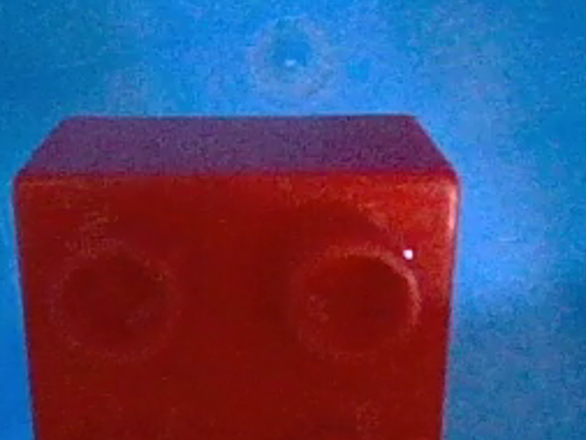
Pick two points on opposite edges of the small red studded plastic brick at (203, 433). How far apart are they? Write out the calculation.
Actual size: about 2.8 cm
Edges: (35, 433), (441, 433)
Size in pixels = 441 - 35 = 406 px
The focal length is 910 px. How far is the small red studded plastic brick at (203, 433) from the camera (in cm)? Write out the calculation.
Distance = focal length * actual size / size in pixels = 910 * 2.8 / 406 = 6.3 cm
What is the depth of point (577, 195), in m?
0.168
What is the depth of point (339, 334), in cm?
6.0
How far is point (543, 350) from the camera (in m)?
0.168
